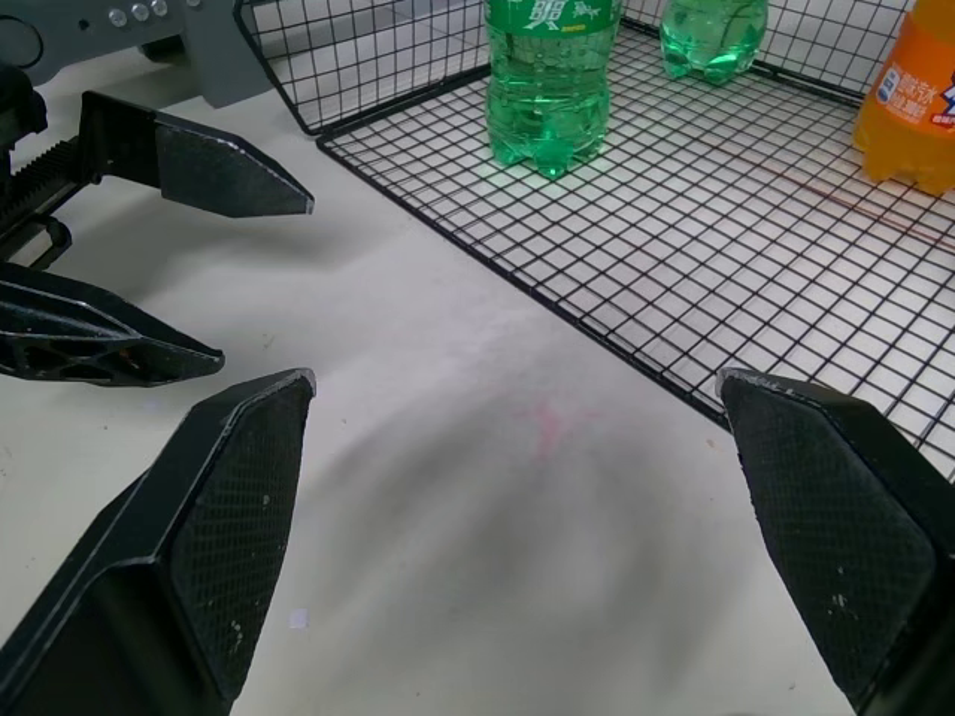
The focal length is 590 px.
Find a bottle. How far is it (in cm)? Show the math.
Location: (548, 90)
Endpoints: (488, 89), (608, 89)
Size in pixels = 608 − 488 = 120 px
Physical size ≈ 5.9 cm
Distance = focal length × physical size / size in pixels = 590 × 5.9 / 120 = 29.0 cm
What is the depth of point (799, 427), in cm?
8.0
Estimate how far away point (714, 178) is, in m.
0.30
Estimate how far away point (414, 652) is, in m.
0.15
